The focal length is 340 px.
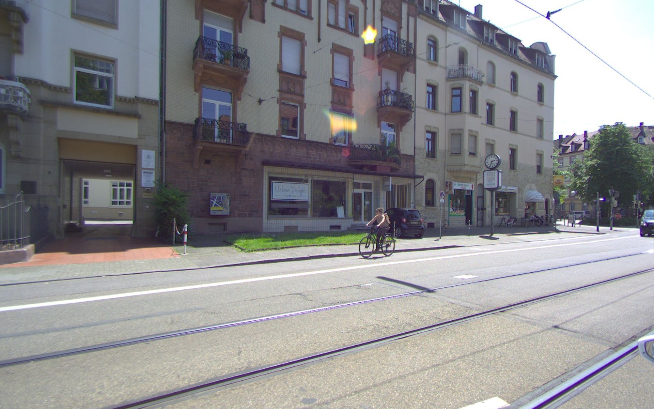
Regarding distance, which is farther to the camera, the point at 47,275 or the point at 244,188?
the point at 244,188

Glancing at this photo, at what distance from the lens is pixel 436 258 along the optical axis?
34.4 feet

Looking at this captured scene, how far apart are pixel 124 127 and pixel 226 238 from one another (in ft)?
21.3

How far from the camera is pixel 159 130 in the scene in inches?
598

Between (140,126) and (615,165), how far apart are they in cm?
5451

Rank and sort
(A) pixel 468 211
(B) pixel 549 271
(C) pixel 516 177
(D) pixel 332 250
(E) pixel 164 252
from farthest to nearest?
1. (C) pixel 516 177
2. (A) pixel 468 211
3. (D) pixel 332 250
4. (E) pixel 164 252
5. (B) pixel 549 271

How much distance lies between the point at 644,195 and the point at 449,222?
47.8 m

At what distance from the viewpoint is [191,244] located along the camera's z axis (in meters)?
11.8

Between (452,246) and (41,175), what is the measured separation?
1650 cm

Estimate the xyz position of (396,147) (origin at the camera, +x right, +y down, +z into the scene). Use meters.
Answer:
(4.70, -3.97, 23.36)

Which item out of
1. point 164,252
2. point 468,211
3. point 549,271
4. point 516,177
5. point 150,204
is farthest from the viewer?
point 516,177

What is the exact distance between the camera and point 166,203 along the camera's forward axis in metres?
12.9

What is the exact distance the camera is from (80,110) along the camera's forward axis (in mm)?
13398

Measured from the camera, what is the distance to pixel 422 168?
24819mm

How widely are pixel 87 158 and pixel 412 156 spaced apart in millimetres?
19179

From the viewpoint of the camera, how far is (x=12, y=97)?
40.1 ft

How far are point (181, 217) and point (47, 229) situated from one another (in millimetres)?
5098

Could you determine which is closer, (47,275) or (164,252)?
(47,275)

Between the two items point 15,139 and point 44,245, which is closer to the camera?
point 44,245

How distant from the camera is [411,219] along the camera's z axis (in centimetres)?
1779

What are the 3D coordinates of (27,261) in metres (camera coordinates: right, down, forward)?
(-7.64, 1.32, 8.47)

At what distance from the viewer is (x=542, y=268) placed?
8.70 m

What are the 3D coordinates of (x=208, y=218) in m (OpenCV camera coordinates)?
(-5.90, 0.56, 16.33)
